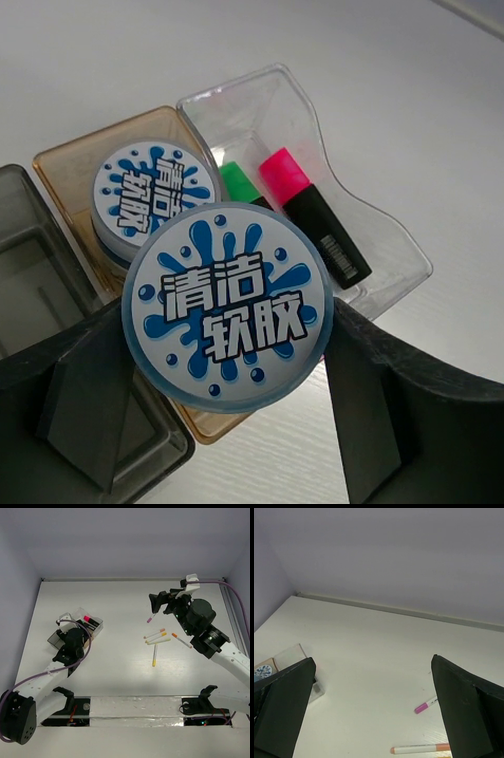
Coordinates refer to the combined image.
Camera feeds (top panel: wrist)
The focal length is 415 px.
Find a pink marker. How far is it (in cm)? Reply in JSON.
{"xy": [312, 211], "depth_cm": 27.9}
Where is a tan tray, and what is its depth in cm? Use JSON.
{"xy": [63, 169], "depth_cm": 20.1}
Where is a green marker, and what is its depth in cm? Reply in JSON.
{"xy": [243, 181], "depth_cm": 28.1}
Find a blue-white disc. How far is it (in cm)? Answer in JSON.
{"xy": [223, 286], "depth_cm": 12.3}
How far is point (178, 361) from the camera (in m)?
0.117
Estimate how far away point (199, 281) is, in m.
0.123
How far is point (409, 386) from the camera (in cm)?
6.8
